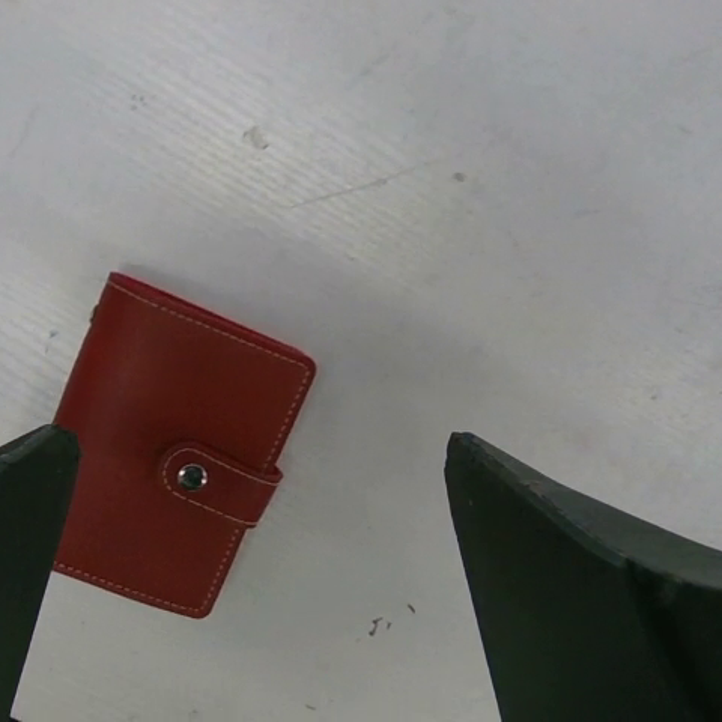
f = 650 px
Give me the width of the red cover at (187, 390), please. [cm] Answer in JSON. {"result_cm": 8.0}
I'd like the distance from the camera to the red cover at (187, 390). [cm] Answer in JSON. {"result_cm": 22.1}
